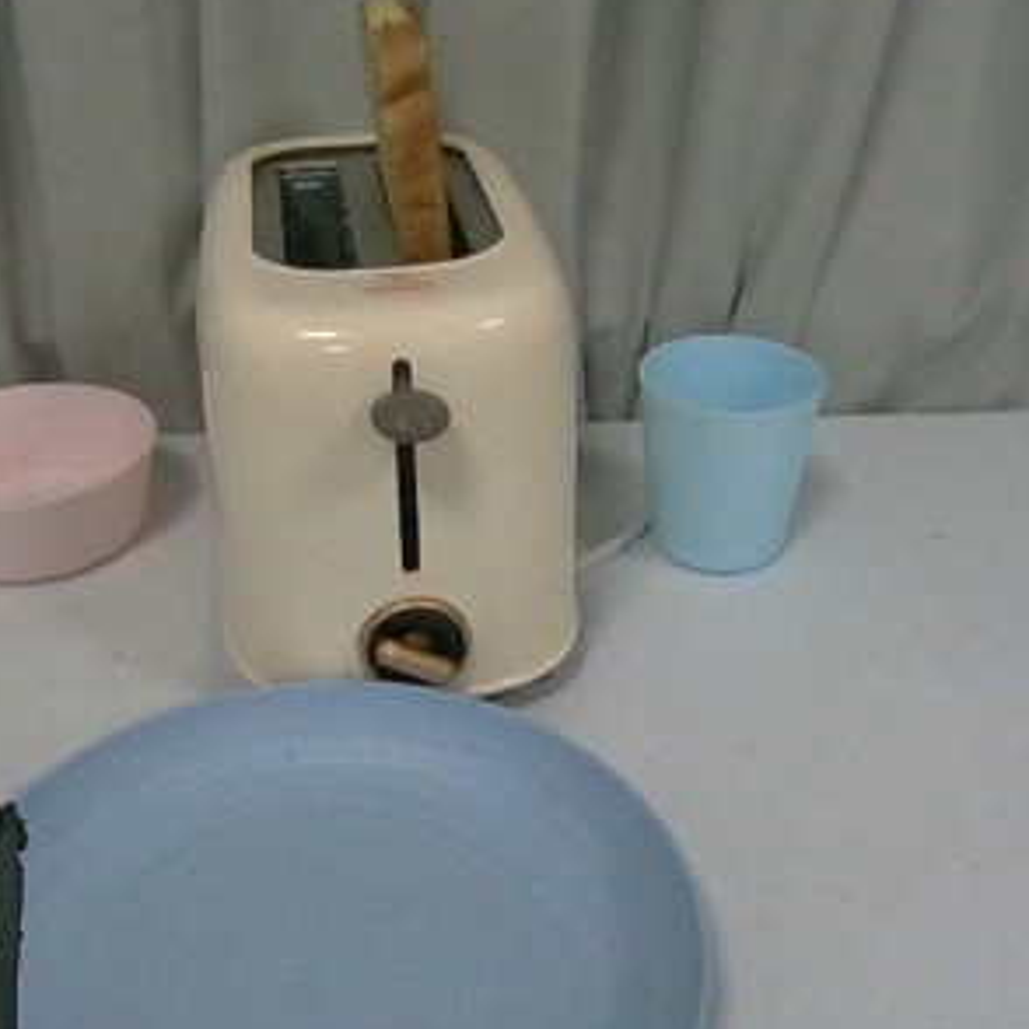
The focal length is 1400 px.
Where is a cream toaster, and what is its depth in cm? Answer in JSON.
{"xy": [386, 393], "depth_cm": 45.3}
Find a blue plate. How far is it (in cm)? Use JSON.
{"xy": [362, 999], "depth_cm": 40.3}
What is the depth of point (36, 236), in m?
0.644
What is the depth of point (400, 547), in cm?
47.7
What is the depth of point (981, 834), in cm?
46.3
